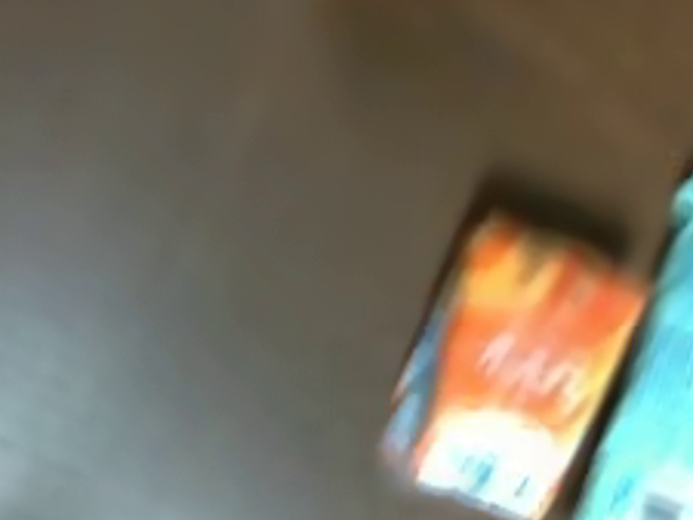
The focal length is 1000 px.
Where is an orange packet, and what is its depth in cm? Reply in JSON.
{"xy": [512, 361], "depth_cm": 27.7}
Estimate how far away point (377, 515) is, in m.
0.314
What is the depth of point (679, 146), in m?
0.317
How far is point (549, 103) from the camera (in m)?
0.305
